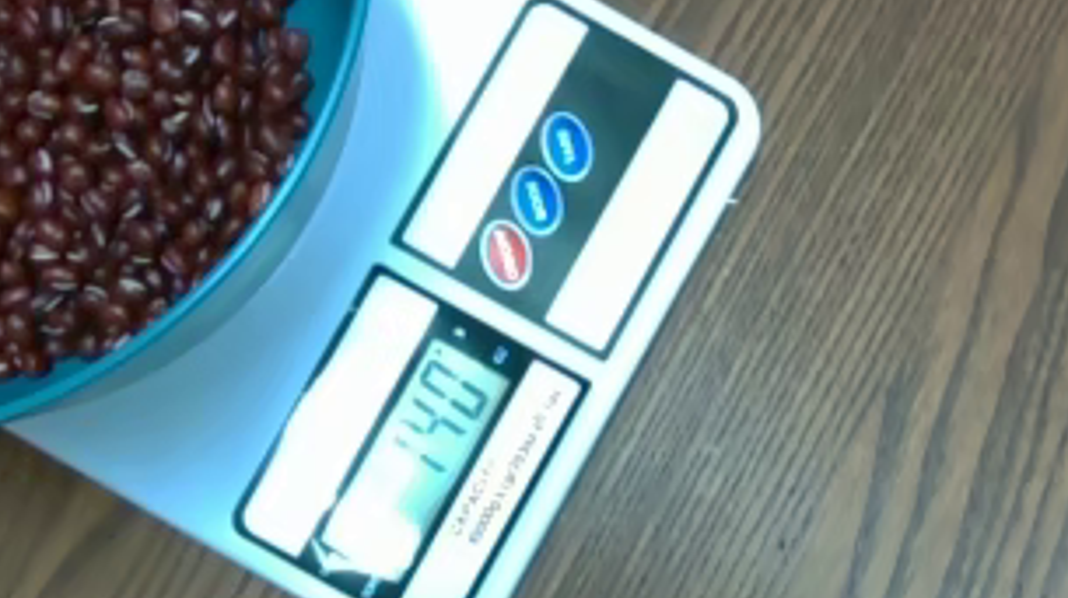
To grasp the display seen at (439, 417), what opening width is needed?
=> It measures about 2.0 cm.
